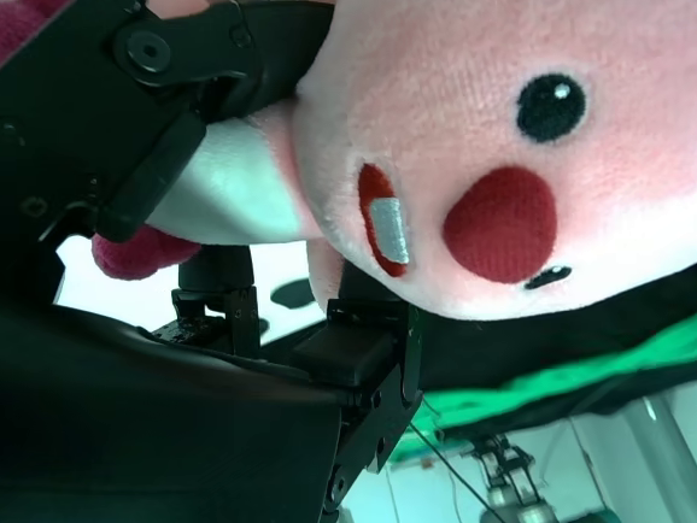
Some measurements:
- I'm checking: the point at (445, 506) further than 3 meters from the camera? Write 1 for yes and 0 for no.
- 0
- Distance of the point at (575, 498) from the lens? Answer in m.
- Approximately 1.51 meters
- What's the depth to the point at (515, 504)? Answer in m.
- Approximately 0.92 meters
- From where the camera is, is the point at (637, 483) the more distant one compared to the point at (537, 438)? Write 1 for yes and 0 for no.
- 0
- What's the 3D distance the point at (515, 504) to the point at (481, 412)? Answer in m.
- Approximately 0.31 meters
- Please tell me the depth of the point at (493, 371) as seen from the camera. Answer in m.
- Approximately 0.75 meters
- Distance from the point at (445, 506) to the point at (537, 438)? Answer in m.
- Approximately 0.38 meters
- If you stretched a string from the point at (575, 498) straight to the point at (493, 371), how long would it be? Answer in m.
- Approximately 1.09 meters
